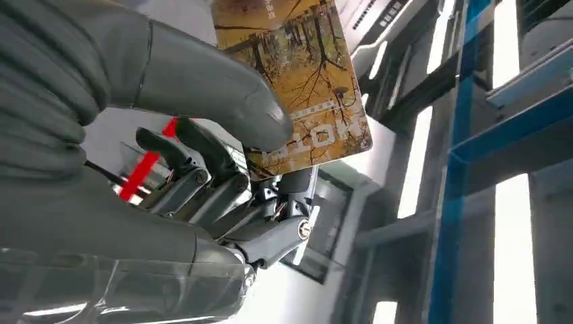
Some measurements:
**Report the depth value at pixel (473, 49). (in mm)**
Maybe 3086 millimeters.

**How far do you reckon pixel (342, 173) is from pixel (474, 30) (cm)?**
218.7 centimeters or so.

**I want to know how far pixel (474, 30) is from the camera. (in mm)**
About 3248 millimeters from the camera.

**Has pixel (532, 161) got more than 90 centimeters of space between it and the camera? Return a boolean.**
true

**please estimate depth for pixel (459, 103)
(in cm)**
I'd say 268.4 centimeters.

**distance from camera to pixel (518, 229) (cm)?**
164.0 centimeters or so.

